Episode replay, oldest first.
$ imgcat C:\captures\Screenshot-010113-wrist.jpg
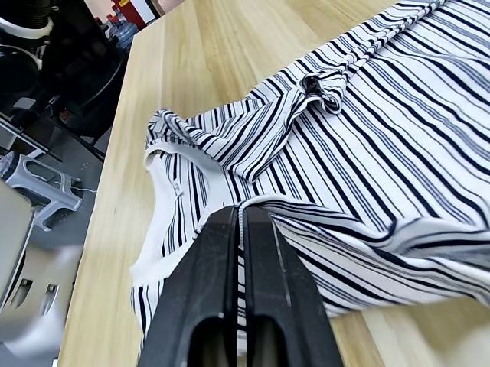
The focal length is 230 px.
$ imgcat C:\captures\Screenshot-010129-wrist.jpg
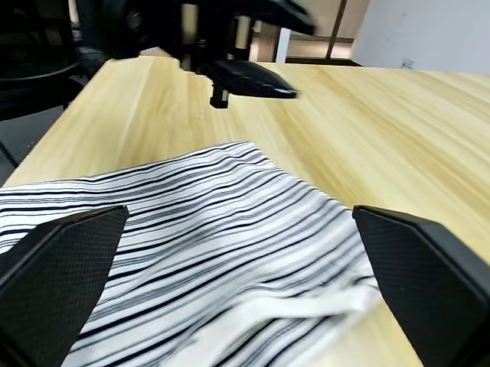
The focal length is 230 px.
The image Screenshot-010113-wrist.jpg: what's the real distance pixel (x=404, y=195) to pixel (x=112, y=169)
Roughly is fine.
Roughly 13 inches
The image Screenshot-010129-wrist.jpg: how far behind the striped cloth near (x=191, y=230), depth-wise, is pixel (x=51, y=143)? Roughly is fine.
Roughly 3 inches
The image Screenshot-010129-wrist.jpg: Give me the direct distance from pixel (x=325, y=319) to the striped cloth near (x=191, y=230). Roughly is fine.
Roughly 5 inches
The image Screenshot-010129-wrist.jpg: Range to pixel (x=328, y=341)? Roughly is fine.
Roughly 6 inches
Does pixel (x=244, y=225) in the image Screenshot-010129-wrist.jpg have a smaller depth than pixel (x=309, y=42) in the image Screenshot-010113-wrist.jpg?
Yes
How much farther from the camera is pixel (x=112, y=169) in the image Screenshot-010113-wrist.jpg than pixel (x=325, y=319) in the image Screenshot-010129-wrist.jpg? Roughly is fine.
6 inches
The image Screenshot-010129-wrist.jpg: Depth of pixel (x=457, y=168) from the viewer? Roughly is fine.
Roughly 13 inches
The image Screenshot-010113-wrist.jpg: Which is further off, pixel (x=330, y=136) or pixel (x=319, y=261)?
Pixel (x=330, y=136)
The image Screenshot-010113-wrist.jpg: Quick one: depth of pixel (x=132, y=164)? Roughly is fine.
Roughly 12 inches
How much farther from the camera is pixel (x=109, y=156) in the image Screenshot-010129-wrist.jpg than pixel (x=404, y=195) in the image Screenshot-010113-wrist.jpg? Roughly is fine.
6 inches
